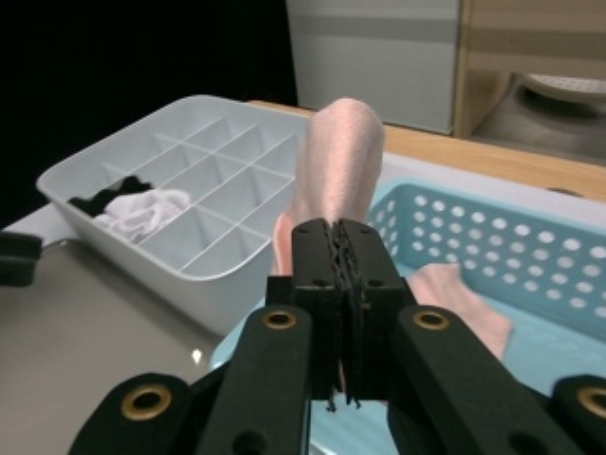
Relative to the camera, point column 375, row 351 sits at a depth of 78 millimetres.
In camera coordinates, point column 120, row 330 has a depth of 355 millimetres.
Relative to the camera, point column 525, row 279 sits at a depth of 300 millimetres.
